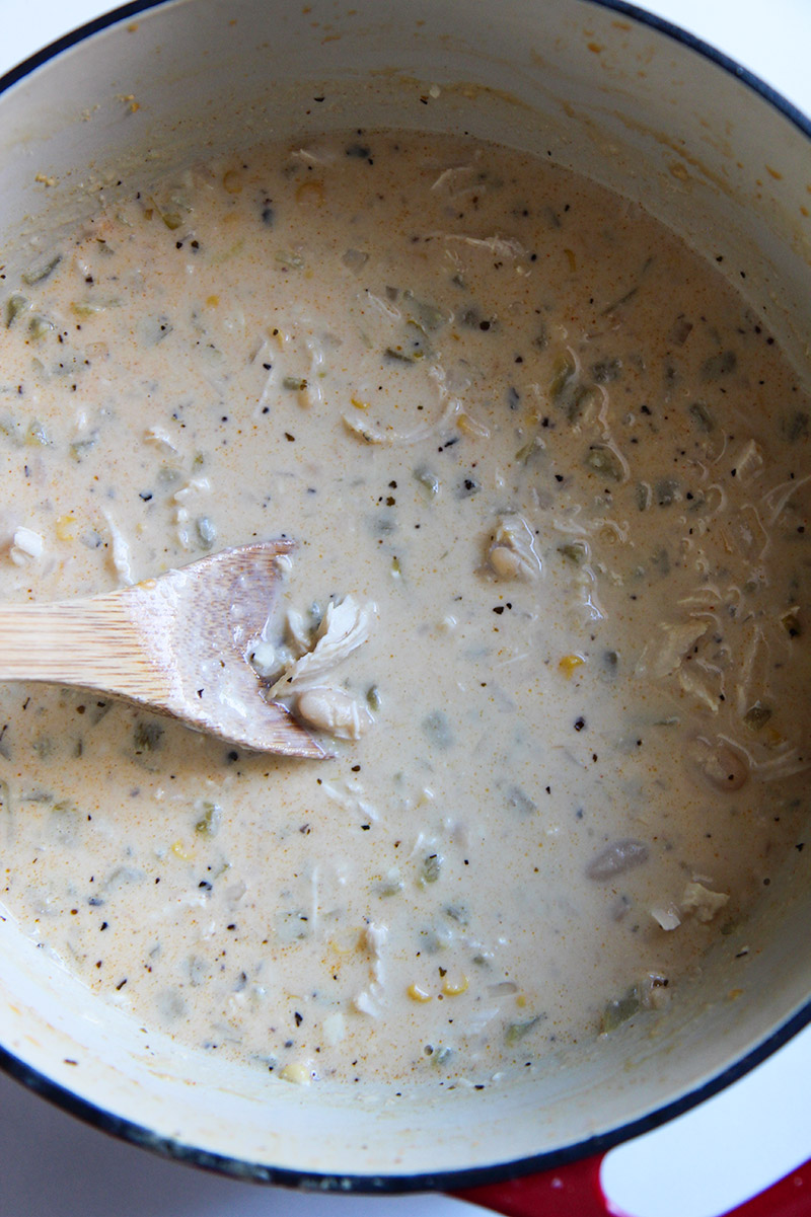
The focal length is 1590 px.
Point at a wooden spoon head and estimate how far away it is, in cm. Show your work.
Pixel: (221, 647)
Endpoints: (196, 563), (254, 749)
Span in the image = √((254 - 196)² + (749 - 563)²) = 195 px
Actual span ≈ 5.3 cm
Distance = focal length × actual span / span in the image = 1590 × 5.3 / 195 = 43.2 cm
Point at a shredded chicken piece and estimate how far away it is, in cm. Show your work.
Pixel: (326, 647)
Endpoints: (282, 696), (368, 604)
Span in the image = √((368 - 282)² + (696 - 604)²) = 126 px
Actual span ≈ 3.5 cm
Distance = focal length × actual span / span in the image = 1590 × 3.5 / 126 = 44.2 cm
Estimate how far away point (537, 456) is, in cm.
45.3
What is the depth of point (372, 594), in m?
0.45
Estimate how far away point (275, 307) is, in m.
0.46
